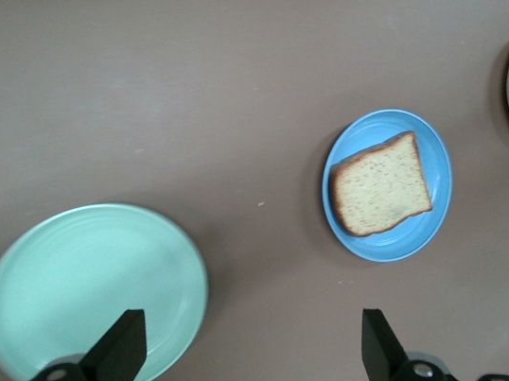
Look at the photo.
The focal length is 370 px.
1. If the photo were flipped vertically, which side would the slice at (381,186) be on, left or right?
Right.
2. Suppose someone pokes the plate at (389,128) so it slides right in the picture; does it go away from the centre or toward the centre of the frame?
Away from the centre.
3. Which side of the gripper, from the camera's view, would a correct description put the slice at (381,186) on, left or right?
Right.
